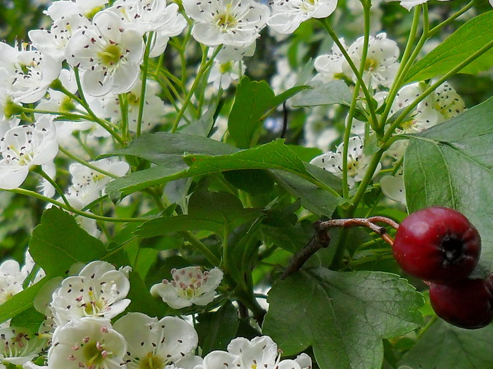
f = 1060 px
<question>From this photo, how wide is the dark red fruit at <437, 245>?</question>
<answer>~1.1 cm</answer>
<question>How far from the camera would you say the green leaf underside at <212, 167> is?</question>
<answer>~14.7 cm</answer>
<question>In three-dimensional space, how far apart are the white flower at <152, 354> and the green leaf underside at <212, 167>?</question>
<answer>~2.9 cm</answer>
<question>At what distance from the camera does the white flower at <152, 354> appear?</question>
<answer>~15.4 cm</answer>
